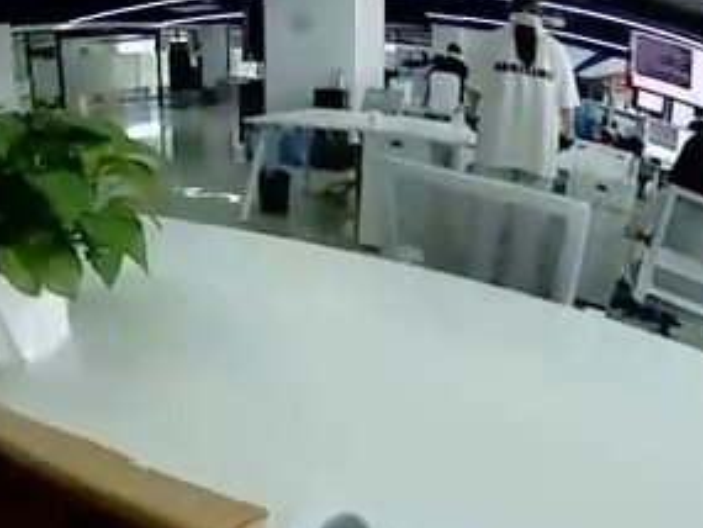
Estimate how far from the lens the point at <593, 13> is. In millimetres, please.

5198mm

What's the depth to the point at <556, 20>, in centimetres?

542.4cm

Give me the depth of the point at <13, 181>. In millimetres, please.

445mm

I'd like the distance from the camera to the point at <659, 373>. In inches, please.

26.3in

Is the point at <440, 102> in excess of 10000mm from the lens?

no

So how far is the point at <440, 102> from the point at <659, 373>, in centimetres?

473.1cm

